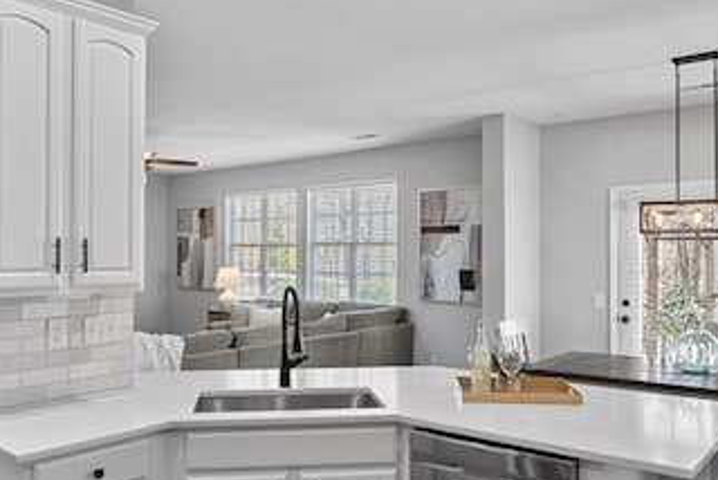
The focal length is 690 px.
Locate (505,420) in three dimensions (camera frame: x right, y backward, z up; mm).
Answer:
(508, -2426, -632)

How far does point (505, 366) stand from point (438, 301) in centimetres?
430

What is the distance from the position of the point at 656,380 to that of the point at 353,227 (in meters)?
4.47

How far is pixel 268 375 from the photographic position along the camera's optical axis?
3.18 meters

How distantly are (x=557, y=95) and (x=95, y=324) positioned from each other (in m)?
3.72

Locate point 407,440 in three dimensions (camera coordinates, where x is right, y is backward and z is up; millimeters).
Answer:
(172, -2526, -738)

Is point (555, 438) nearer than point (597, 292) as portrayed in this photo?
Yes

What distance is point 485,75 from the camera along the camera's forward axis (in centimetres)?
457

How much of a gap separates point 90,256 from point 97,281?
95mm

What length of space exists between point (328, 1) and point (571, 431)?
84.9 inches

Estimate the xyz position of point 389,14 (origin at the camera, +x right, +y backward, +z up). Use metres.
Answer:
(0.14, -3.43, 1.11)

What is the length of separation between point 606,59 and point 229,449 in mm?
3201

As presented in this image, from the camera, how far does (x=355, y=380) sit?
3.07 m

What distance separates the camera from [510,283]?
19.0 ft

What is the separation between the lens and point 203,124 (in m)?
6.14

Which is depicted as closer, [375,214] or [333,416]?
[333,416]

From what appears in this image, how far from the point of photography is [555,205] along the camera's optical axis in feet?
20.2

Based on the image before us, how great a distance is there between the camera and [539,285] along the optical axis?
621 cm

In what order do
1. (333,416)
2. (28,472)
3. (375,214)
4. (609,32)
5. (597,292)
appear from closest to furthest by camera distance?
(28,472) → (333,416) → (609,32) → (597,292) → (375,214)

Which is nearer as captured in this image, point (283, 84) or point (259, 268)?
point (283, 84)

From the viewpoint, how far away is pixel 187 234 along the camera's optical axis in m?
9.52

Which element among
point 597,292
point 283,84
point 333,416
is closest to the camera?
point 333,416

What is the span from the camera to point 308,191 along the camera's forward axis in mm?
8258
